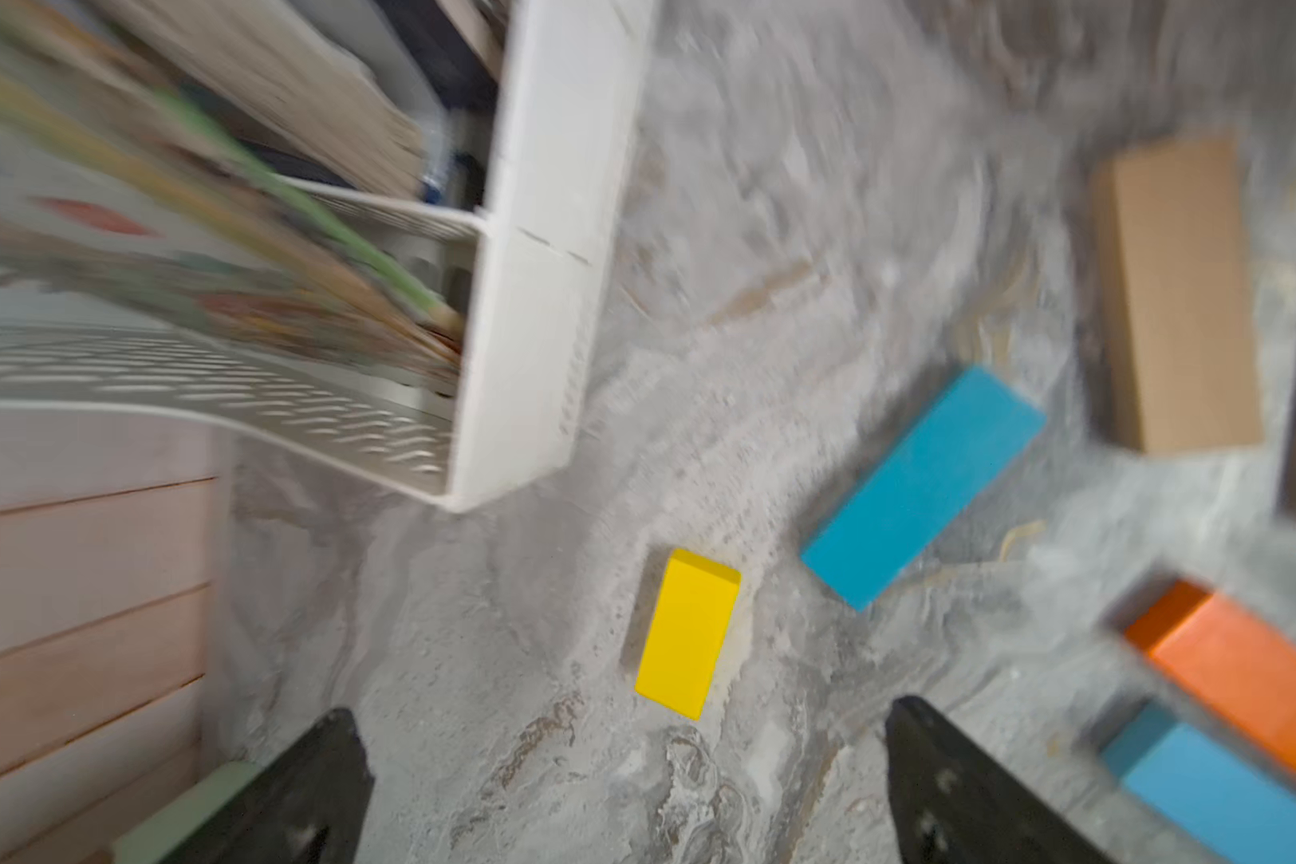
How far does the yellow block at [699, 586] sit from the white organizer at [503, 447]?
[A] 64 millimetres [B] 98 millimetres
[B] 98 millimetres
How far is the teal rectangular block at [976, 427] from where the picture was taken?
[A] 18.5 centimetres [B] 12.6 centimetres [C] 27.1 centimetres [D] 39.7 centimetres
[A] 18.5 centimetres
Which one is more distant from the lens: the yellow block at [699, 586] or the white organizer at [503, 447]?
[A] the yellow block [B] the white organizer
[A] the yellow block
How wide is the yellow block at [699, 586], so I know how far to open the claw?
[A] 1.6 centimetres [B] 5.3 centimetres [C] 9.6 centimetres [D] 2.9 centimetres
[D] 2.9 centimetres
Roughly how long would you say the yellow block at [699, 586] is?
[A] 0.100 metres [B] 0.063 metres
[B] 0.063 metres
